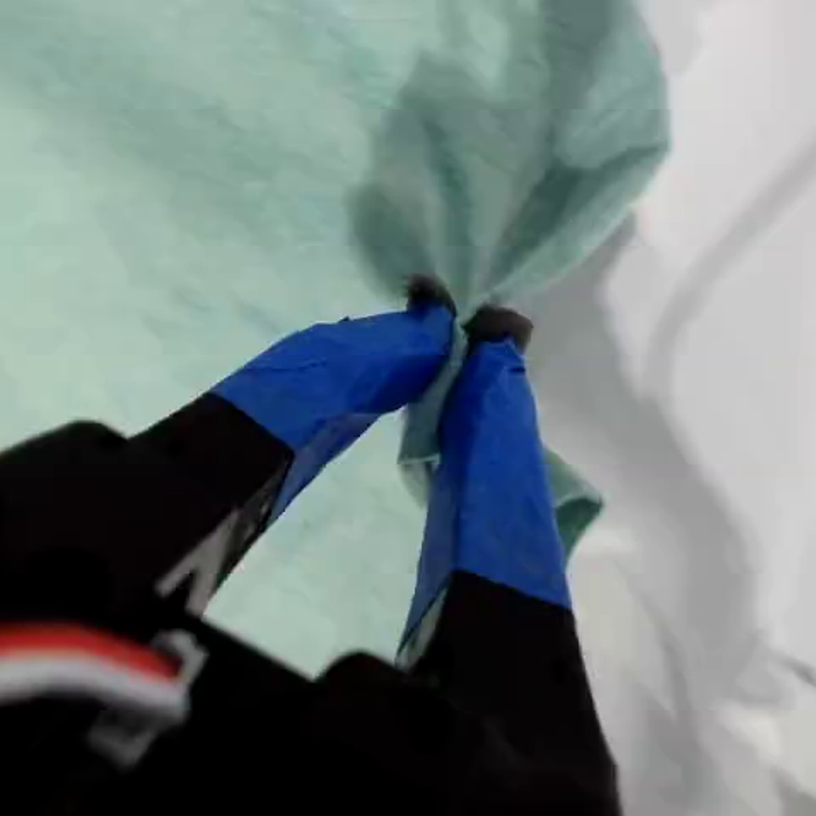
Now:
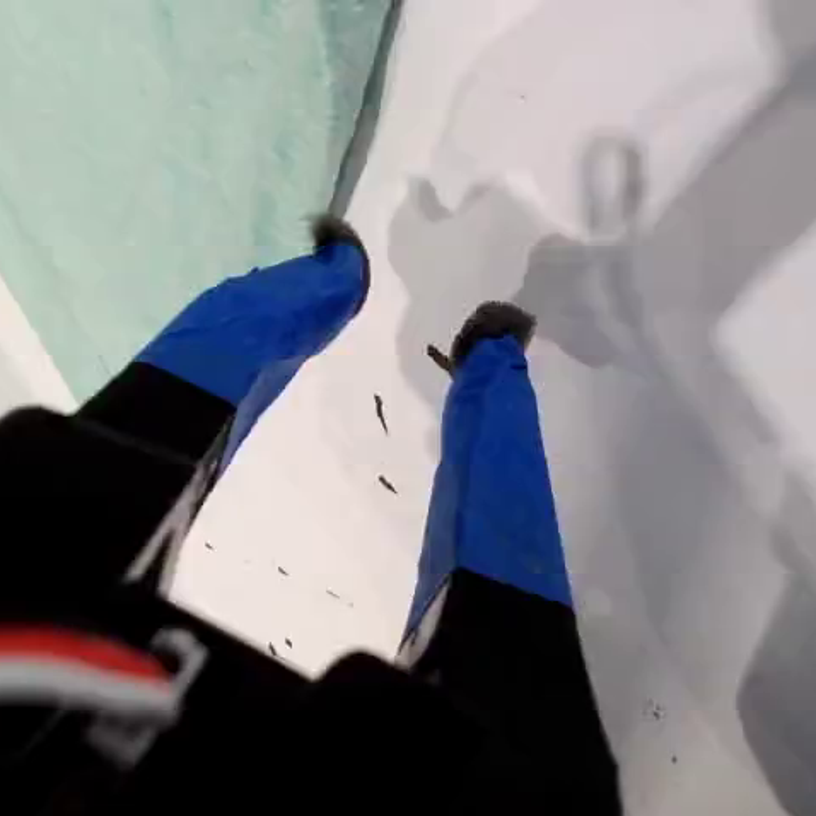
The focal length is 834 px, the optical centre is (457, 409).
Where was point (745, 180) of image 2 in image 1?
[730, 624]
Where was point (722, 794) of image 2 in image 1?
out of view
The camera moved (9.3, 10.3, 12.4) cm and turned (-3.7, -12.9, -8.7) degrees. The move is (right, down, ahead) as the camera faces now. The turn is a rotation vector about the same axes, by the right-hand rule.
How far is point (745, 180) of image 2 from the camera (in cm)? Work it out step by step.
Match in image 1: (730, 624)
Lens distortion: small
Without the rotation = (730, 624) rotated by (3.7, 12.9, 8.7) degrees = (914, 643)
Shift in y = 643 − 180 = 463 px
Pixels from centre = 643 − 409 = 234 px
Depth = (focal length × move down − pixels from centre × move ahead) / shift = (834 × 10.3 − 234 × 12.4) / 463 = (8590.2 − 2901.6) / 463 = 5688.6 / 463 = 12.3 cm
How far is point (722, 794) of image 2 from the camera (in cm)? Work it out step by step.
Match in image 1: out of view, so can't triangulate
Depth ≈ 17.7 cm
